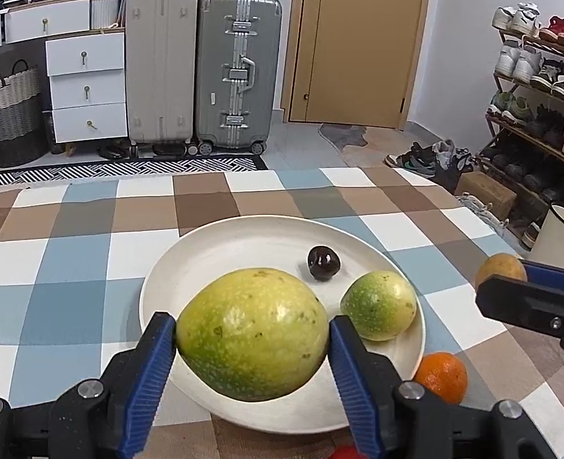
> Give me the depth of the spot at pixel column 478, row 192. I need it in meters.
1.50 meters
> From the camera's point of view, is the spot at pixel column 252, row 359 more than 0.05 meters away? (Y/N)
Y
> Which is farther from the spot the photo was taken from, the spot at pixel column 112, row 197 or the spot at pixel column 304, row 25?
The spot at pixel column 304, row 25
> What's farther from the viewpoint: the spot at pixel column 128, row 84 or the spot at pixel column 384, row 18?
The spot at pixel column 384, row 18
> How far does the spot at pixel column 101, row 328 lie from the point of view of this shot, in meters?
0.25 meters
